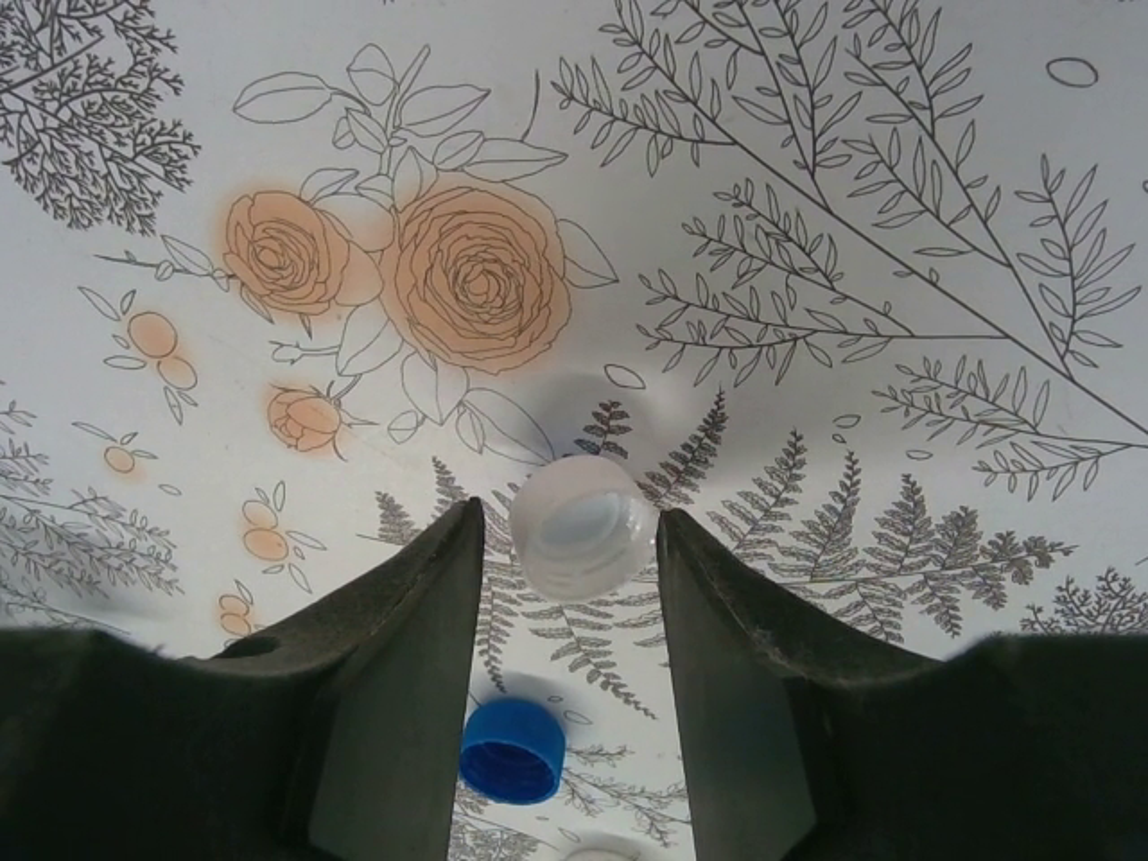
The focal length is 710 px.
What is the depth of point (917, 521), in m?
0.153
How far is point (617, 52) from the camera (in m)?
0.119
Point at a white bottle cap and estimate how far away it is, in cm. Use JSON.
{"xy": [583, 528], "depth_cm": 14.7}
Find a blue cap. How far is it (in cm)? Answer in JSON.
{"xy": [512, 757], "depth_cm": 20.6}
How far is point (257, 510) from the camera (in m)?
0.184
